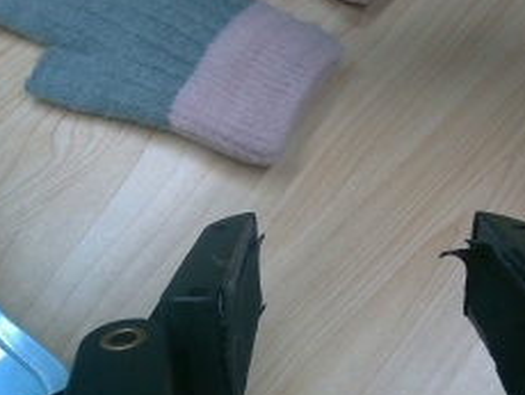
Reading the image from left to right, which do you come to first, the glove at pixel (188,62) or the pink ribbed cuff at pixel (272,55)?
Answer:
the glove
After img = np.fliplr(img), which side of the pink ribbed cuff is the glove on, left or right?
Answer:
right
